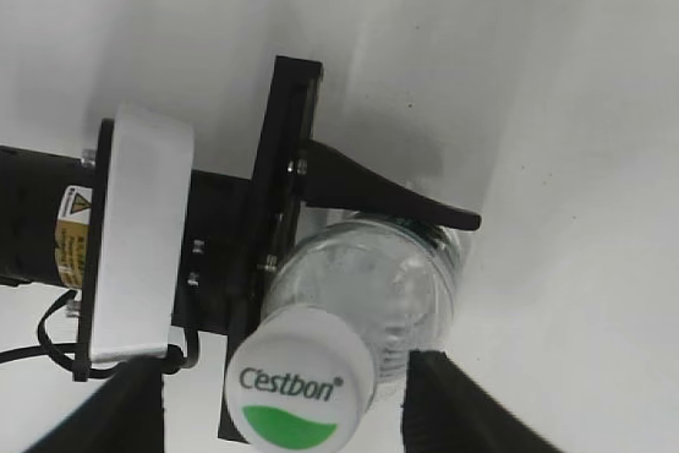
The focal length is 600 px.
Operator: gripper pushed 1.2 in where it points... still short of the bottle?
Robot: Yes
Operator: In the gripper's frame, what is the left/right and up/down move toward the white cap? (in inches) Positive means right and up.
Robot: (0.1, 0.3)
Operator: Side of the bottle with respect to the end effector: left or right?
Robot: right
